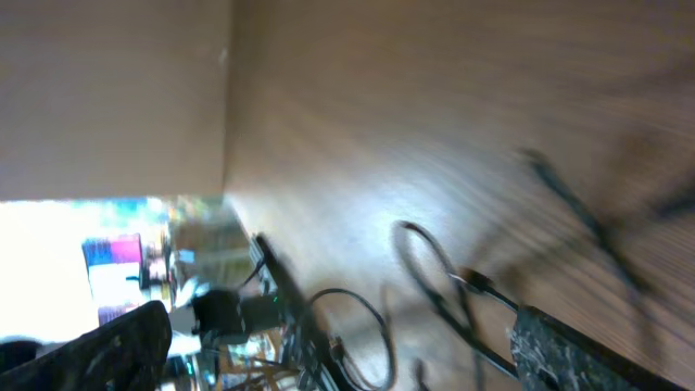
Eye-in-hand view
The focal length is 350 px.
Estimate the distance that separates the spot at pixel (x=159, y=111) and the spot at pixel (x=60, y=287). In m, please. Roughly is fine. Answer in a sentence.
The spot at pixel (x=60, y=287) lies at a distance from the spot at pixel (x=159, y=111) of about 2.19 m.
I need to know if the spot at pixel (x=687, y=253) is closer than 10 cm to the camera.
No
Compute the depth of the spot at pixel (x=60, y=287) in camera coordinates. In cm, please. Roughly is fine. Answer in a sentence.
The camera sees the spot at pixel (x=60, y=287) at a depth of 234 cm.
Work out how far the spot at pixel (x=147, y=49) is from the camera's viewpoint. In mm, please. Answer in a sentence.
The range from the camera to the spot at pixel (x=147, y=49) is 828 mm.
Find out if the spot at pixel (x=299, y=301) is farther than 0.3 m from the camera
Yes
